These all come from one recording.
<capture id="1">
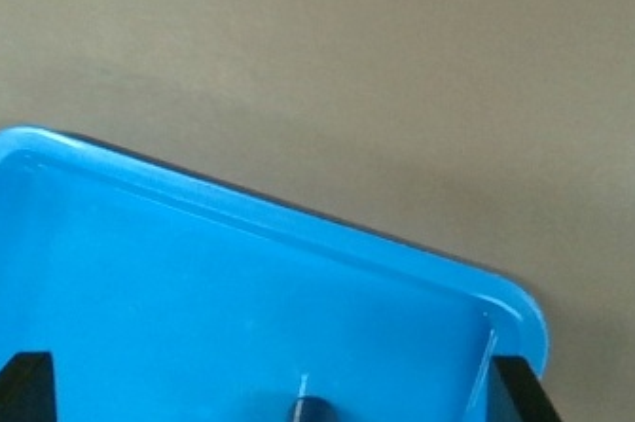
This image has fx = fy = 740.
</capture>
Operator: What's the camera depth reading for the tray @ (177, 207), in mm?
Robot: roughly 429 mm
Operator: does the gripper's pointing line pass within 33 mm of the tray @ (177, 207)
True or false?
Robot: false
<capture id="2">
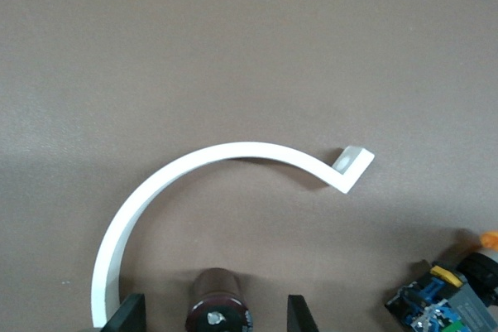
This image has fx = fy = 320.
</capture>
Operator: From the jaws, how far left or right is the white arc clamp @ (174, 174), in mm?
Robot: left 20 mm
